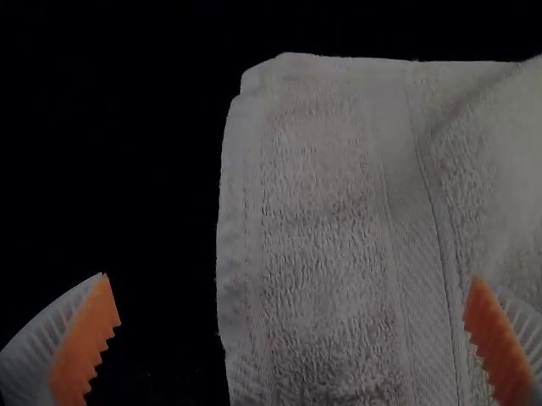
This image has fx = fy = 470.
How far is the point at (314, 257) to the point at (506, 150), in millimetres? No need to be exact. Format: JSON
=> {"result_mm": 90}
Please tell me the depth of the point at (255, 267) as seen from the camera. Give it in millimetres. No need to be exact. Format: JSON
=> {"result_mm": 173}
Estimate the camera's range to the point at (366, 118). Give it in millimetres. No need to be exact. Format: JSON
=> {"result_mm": 194}
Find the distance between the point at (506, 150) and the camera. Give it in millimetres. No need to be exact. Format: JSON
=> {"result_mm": 172}
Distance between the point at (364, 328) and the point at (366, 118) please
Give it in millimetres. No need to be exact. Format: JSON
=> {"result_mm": 88}
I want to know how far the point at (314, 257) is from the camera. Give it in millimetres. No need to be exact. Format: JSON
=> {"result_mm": 172}
